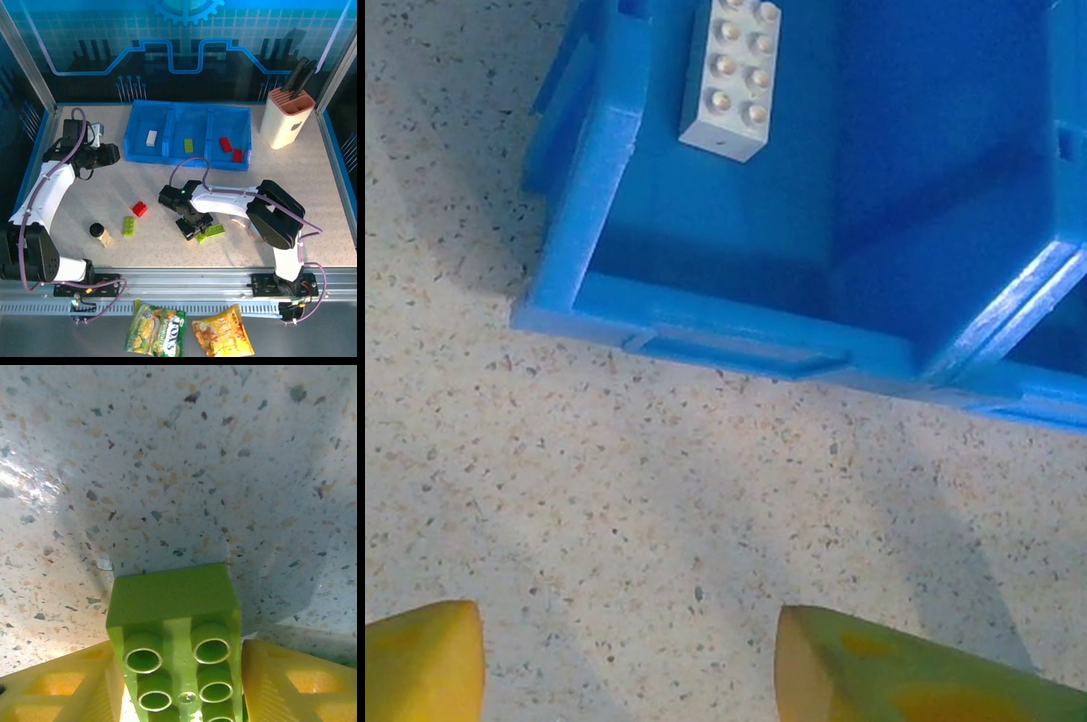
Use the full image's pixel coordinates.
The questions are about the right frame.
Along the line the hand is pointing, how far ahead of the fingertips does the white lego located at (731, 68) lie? About 25 centimetres.
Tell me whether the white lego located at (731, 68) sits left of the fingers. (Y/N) N
